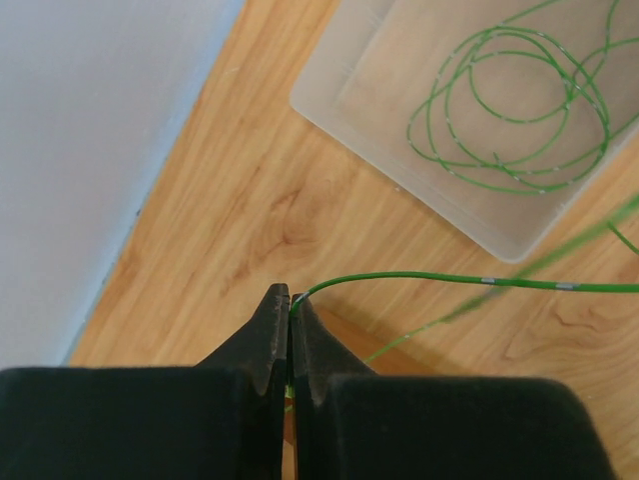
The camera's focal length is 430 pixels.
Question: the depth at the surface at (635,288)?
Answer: About 251 mm.

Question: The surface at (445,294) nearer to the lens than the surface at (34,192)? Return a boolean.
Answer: True

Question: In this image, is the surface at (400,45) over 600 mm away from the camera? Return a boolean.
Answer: False

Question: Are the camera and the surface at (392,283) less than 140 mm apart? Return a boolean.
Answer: False

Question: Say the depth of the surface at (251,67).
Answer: About 362 mm.

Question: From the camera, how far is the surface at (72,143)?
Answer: About 344 mm.

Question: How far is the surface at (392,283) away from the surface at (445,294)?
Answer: About 38 mm.

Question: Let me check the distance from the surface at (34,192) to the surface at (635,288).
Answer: About 436 mm.

